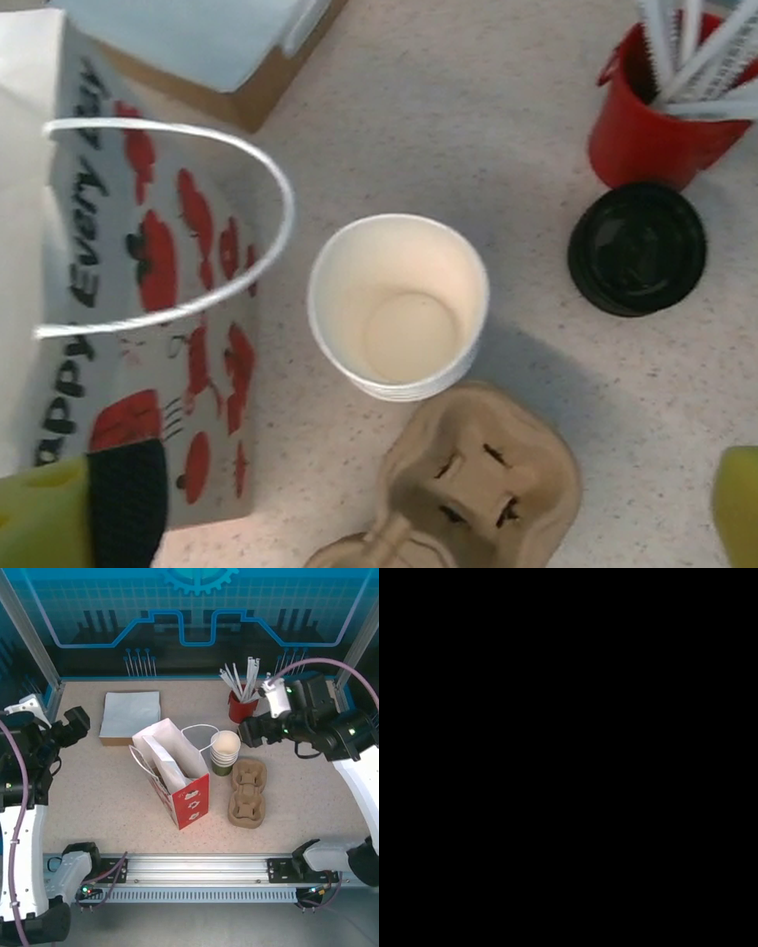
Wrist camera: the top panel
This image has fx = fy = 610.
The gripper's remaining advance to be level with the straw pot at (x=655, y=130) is 13.1 inches.
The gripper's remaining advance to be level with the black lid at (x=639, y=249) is 12.4 inches.
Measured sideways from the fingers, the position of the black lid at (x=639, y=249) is 5.8 inches to the right.
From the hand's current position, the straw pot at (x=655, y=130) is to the right.
